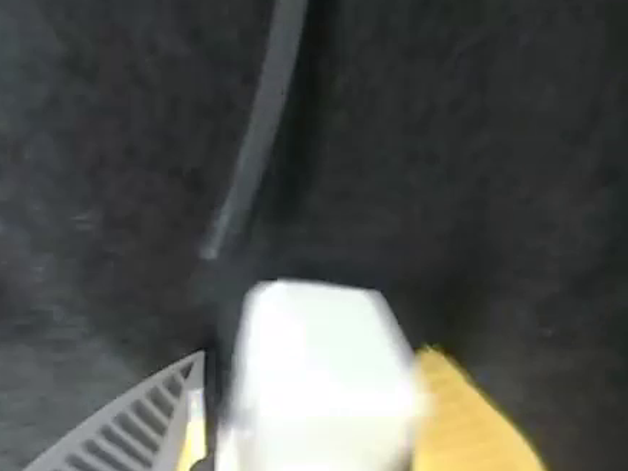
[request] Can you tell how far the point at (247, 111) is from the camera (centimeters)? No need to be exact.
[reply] About 10 centimeters
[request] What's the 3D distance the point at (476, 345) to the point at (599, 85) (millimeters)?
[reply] About 46 millimeters
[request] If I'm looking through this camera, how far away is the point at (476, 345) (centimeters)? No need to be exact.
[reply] About 12 centimeters
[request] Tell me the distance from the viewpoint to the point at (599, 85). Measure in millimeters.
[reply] About 103 millimeters
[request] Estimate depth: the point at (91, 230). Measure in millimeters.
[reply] About 105 millimeters
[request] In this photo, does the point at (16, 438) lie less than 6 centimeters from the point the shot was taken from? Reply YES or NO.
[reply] NO
